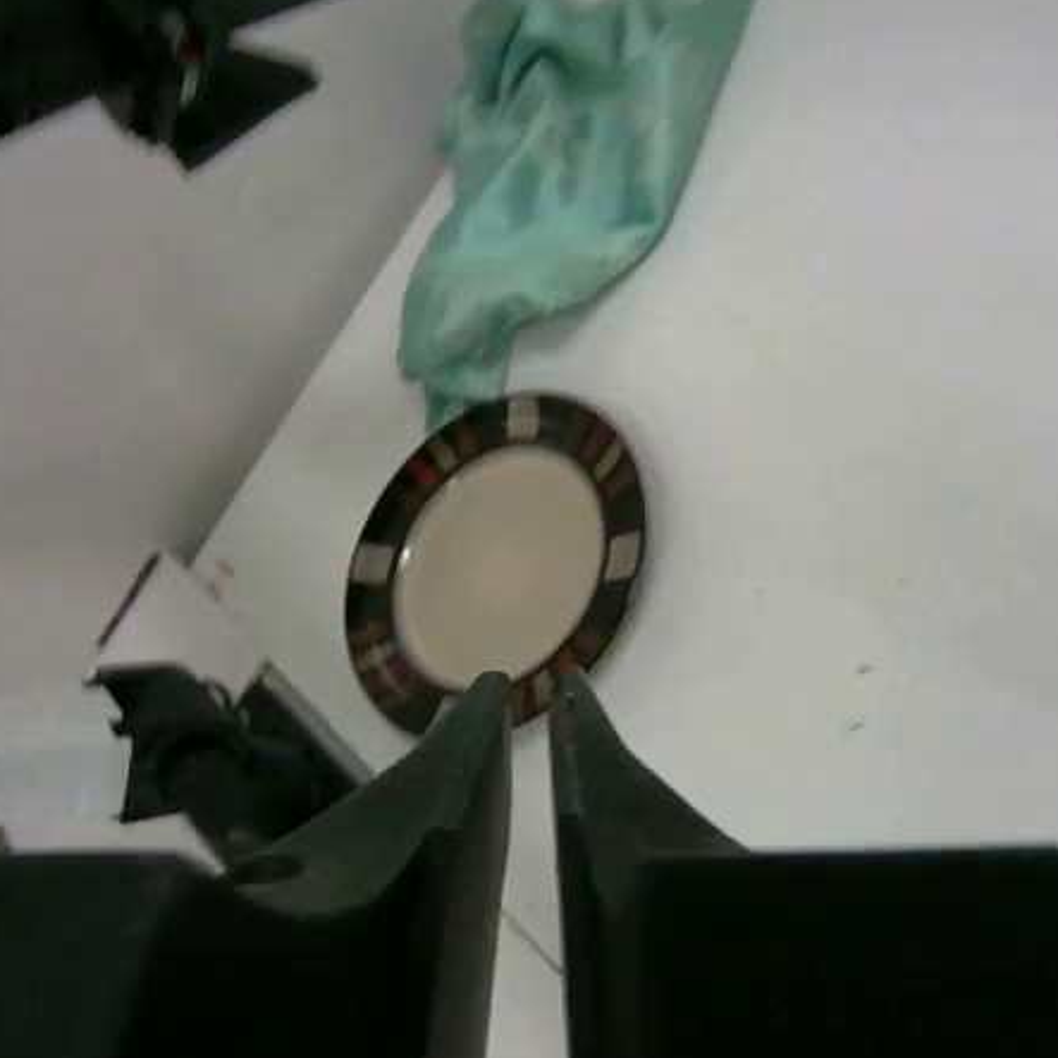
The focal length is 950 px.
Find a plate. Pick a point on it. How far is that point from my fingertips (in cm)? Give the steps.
Where the fingertips would meet: pixel (530, 688), depth: about 14.9 cm
Plate: pixel (497, 557), depth: about 57.8 cm
Ahead = object depth - fingertip depth = 57.8 - 14.9 = 42.9 cm
Right of the fingertips: about -3.5 cm
Down from the fingertips: about -2.4 cm
Distance = sqrt(ahead^2 + right^2 + down^2) = sqrt(42.9^2 + (-3.5)^2 + (-2.4)^2) = 43.1 cm
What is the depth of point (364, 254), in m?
0.792
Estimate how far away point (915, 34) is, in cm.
54.0
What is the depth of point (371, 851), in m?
0.079
